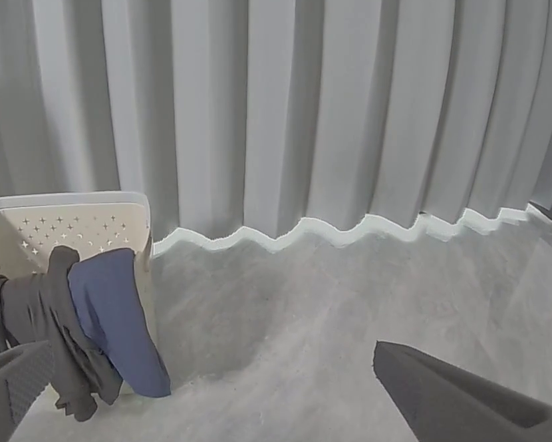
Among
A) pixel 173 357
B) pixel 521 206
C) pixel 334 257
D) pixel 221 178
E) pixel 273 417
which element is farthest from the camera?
pixel 521 206

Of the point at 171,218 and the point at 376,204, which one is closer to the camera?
the point at 171,218

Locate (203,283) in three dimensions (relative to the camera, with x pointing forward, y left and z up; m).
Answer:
(0.975, 0.201, -0.180)

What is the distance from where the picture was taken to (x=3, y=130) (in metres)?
0.767

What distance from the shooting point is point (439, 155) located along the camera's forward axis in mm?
1153

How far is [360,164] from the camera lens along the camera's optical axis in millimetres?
1068

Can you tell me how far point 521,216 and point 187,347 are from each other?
141.8 cm

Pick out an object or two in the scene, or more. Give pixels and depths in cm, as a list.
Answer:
- basket (58, 225): 65.7 cm

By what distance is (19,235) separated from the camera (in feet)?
2.103

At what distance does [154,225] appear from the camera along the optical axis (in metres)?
1.036

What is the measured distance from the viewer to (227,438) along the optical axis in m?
0.609

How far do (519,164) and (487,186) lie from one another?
0.543 ft

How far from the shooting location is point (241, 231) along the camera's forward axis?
1.174m

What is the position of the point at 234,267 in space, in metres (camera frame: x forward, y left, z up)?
(1.051, 0.123, -0.141)

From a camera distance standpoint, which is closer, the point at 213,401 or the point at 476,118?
the point at 213,401

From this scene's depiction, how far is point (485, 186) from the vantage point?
124.9cm

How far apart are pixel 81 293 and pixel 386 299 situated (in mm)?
796

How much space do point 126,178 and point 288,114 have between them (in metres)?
0.520
